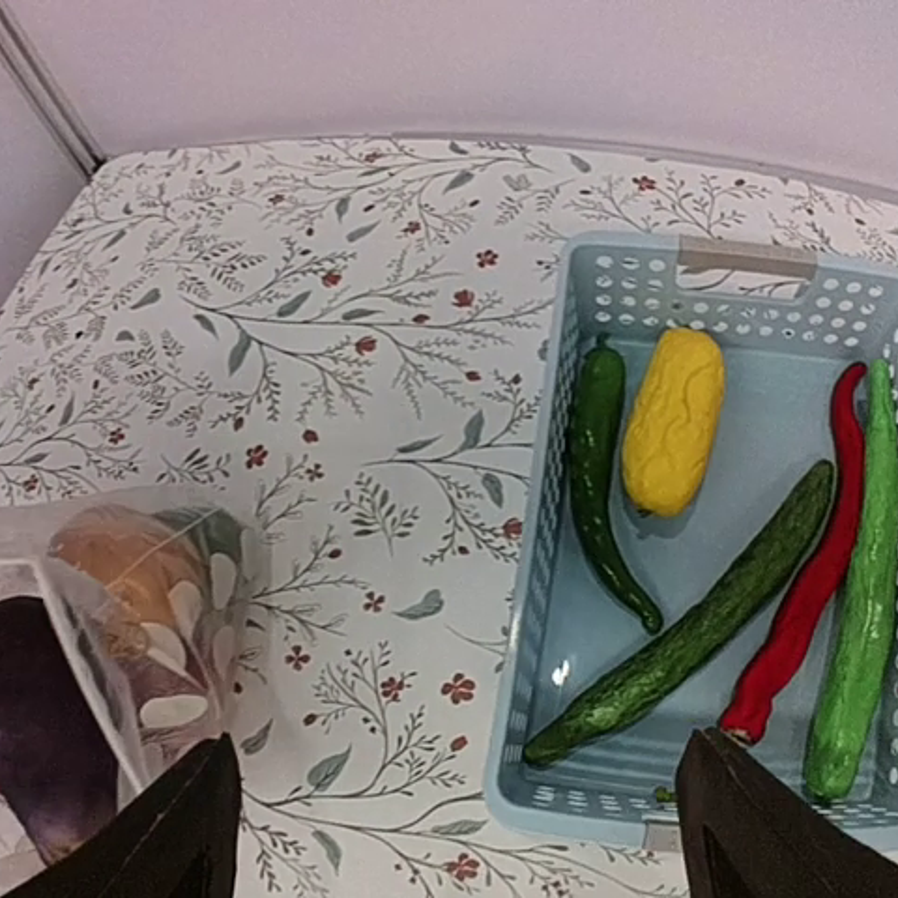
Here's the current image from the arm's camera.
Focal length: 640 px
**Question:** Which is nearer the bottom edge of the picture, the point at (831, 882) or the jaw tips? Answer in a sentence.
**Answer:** The point at (831, 882) is closer to the bottom edge than the jaw tips.

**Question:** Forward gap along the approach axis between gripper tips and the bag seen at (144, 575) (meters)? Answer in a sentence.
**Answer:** The approach-axis offset between the TCP and the bag seen at (144, 575) is 0.145 m.

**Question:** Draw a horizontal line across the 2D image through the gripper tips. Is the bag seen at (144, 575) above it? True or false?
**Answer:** True.

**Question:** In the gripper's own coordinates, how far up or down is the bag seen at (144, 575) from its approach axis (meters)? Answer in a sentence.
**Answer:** The TCP, moving up or down in the gripper's frame to center on the bag seen at (144, 575), needs to go 0.073 m down.

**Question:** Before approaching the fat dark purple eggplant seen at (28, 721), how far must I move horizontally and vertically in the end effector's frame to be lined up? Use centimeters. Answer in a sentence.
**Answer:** Aligning the claw with the fat dark purple eggplant seen at (28, 721) in the gripper's own frame takes 16.5 cm left and 9.3 cm down.

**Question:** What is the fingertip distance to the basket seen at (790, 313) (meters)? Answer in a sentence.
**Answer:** The basket seen at (790, 313) sits 0.337 m from the gripper's fingertips.

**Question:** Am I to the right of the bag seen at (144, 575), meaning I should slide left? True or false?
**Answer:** True

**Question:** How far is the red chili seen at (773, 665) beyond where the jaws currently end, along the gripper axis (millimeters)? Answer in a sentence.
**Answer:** In the pointing direction, the distance still to close between the jaws and the red chili seen at (773, 665) is 138 mm.

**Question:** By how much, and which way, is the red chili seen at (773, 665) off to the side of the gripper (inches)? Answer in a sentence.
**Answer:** Lining my fingers up with the red chili seen at (773, 665) takes a sideways move of 6.2 in right.

